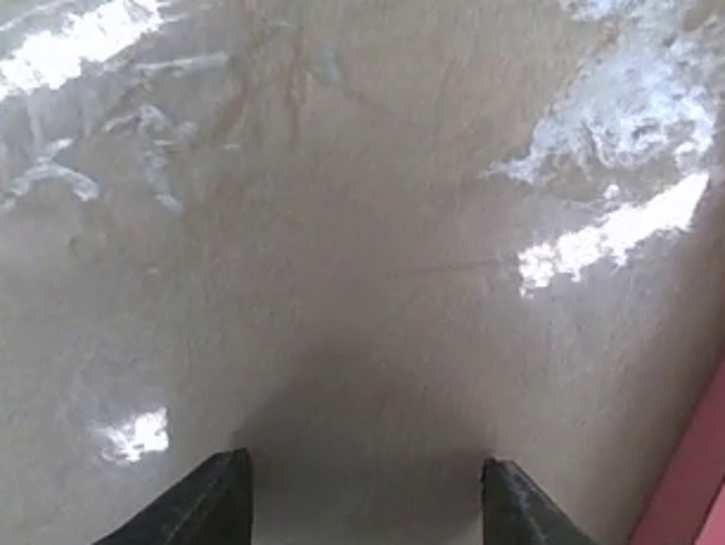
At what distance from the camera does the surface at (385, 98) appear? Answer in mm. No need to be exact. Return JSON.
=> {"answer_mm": 135}
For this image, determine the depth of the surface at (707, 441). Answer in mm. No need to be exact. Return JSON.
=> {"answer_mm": 144}
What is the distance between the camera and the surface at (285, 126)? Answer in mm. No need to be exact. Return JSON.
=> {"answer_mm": 136}
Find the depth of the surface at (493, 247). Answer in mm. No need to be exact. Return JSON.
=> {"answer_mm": 141}
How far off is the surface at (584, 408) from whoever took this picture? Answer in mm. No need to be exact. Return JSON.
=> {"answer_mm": 149}
